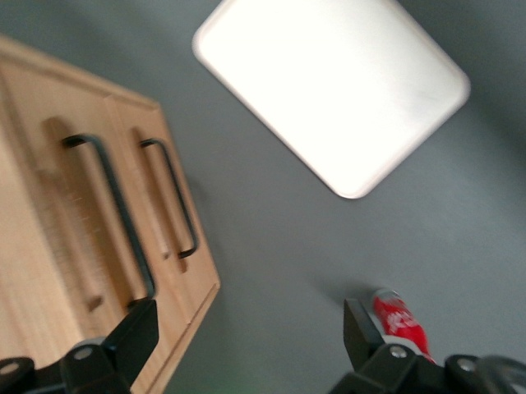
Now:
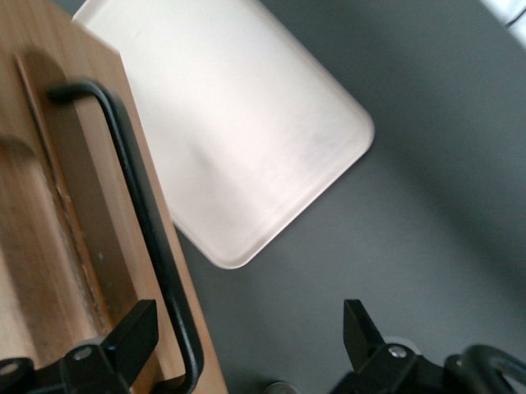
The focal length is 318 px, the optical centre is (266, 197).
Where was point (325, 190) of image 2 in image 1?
[427, 135]
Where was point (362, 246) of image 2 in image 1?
[455, 179]
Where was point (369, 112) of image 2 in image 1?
[464, 71]
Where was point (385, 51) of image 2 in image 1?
[479, 20]
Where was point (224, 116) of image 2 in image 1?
[347, 76]
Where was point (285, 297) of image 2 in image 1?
[392, 221]
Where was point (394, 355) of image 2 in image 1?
on the gripper
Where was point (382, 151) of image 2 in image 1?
[473, 102]
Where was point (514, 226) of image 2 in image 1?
out of view
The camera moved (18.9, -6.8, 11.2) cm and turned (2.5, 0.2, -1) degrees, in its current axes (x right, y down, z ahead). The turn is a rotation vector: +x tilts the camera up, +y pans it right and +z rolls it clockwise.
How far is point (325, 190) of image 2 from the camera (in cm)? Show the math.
In image 1: (427, 135)
Lens distortion: small
With the camera's turn undone = (427, 135) rotated by (-2.5, -0.2, 1) degrees = (425, 152)
Shift in x = 425 − 325 = 100 px
Pixels from centre = 425 − 266 = 159 px
Depth = (focal length × move right − pixels from centre × move ahead) / shift = (318 × 18.9 − 159 × 11.2) / 100 = (6010.2 − 1780.8) / 100 = 4229.4 / 100 = 42.3 cm
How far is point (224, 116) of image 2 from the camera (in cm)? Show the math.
In image 1: (347, 76)
Lens distortion: small
With the camera's turn undone = (347, 76) rotated by (-2.5, -0.2, 1) degrees = (347, 93)
Shift in x = 347 − 224 = 123 px
Pixels from centre = 347 − 266 = 81 px
Depth = (focal length × move right − pixels from centre × move ahead) / shift = (318 × 18.9 − 81 × 11.2) / 123 = (6010.2 − 907.2) / 123 = 5103 / 123 = 41.5 cm
